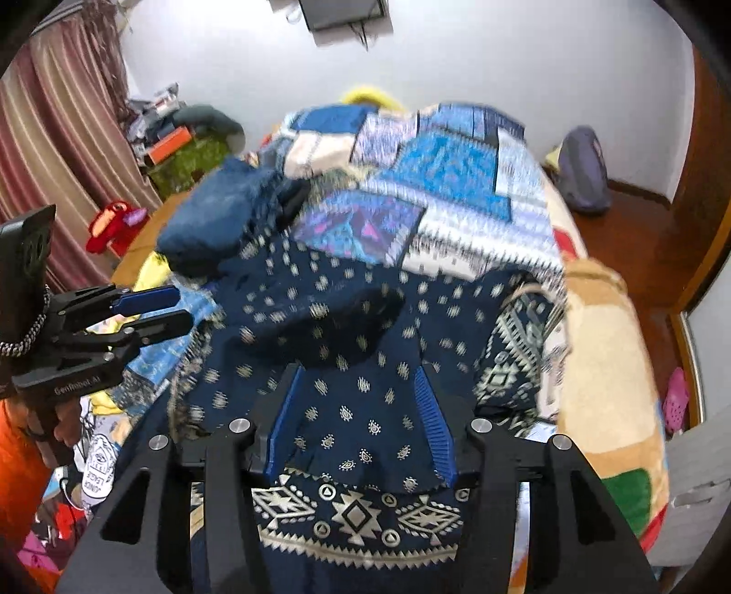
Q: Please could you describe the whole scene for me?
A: A bedroom is seen from above a bed strewn with clothes and patchwork-style bedding, with a dark patterned garment spread out in front. A black gripper with blue pads reaches in from the bottom, and another similar gripper appears at the left. Behind the bed are a pale wall, a striped curtain and a reddish-brown floor.
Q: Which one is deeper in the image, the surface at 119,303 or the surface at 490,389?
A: the surface at 490,389
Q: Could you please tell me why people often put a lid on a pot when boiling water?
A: A lid traps heat and steam, so the water boils sooner and uses less energy.
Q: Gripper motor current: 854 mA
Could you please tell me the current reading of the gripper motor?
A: 854 mA
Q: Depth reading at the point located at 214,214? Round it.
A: 43 cm
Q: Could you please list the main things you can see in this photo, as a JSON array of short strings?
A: ["patterned navy garment", "folded denim", "patchwork bedding", "striped curtain", "grey bag", "pink shoe", "black gripper with blue pads", "orange sleeve"]
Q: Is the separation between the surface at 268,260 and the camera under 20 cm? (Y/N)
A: N
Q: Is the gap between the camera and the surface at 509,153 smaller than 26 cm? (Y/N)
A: N
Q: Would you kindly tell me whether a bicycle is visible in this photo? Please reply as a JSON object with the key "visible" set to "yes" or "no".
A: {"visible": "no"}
